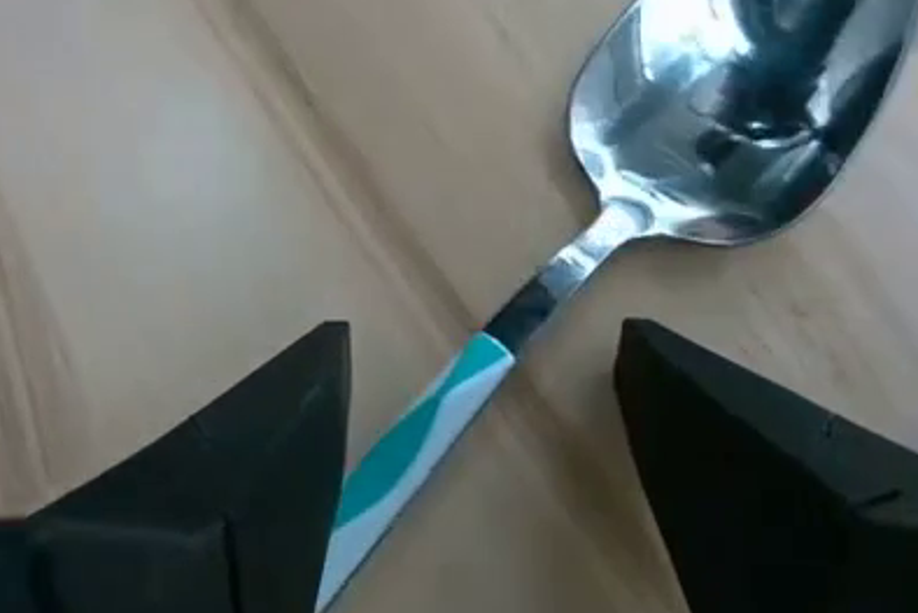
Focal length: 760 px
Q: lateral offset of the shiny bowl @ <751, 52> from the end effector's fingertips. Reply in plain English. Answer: Measured sideways from the fingers, the position of the shiny bowl @ <751, 52> is 32 millimeters right.
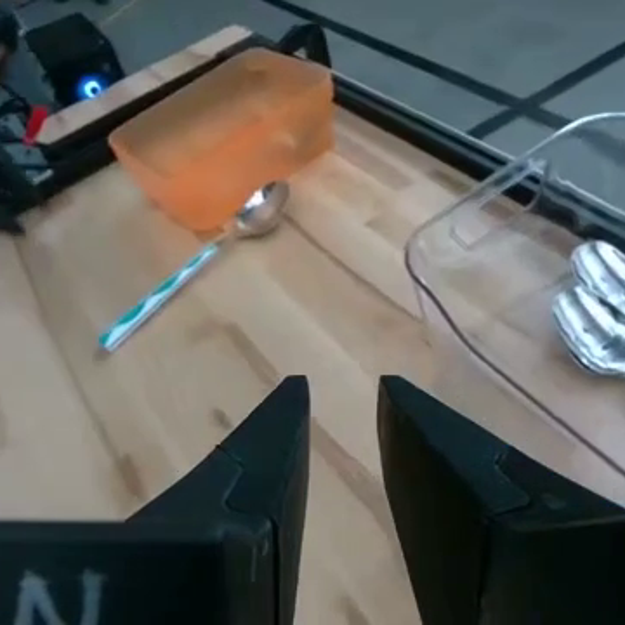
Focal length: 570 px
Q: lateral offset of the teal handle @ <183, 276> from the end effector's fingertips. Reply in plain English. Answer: Measured sideways from the fingers, the position of the teal handle @ <183, 276> is 107 millimeters left.
